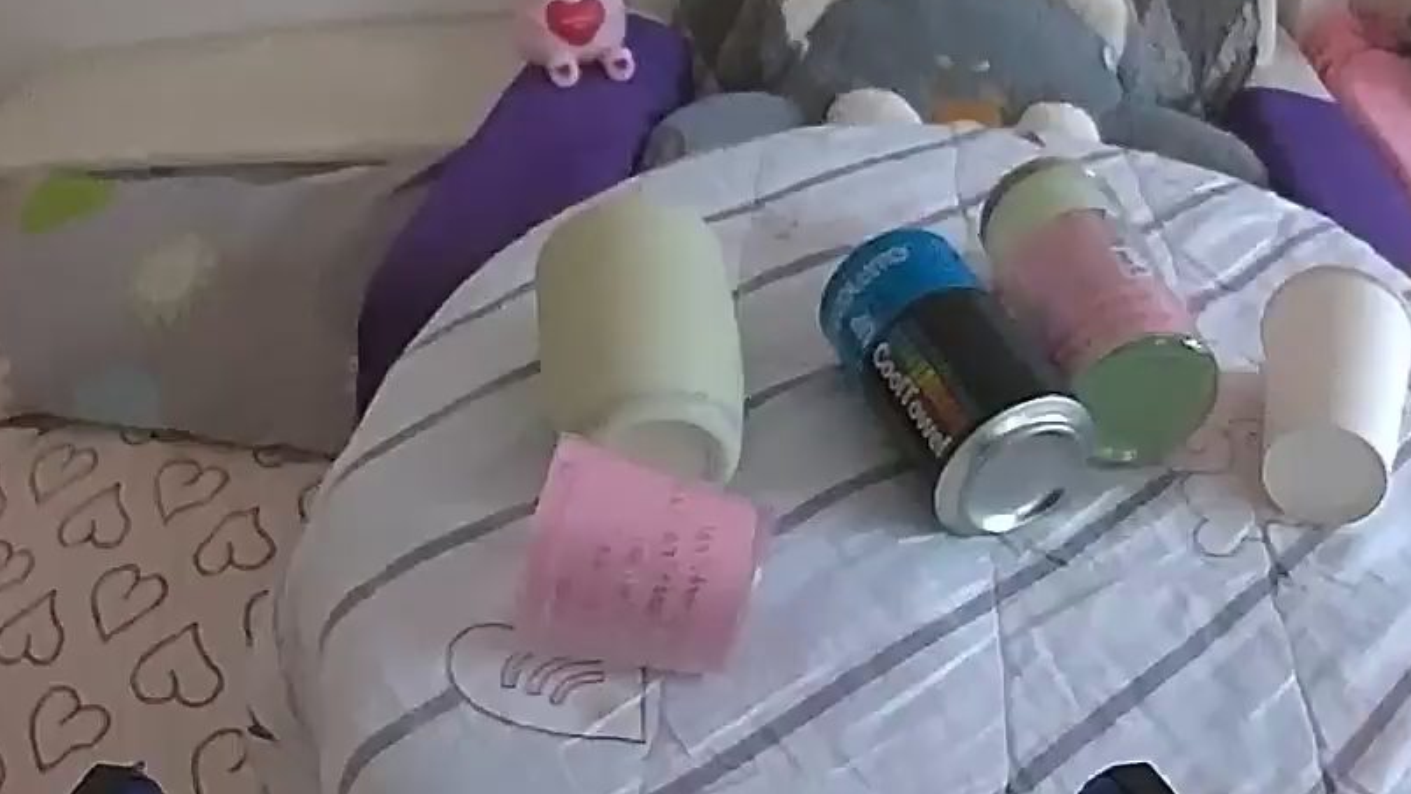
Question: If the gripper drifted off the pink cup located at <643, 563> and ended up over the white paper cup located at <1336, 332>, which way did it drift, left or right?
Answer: Right.

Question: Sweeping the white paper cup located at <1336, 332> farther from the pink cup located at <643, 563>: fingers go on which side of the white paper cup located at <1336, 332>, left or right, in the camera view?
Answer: Left.

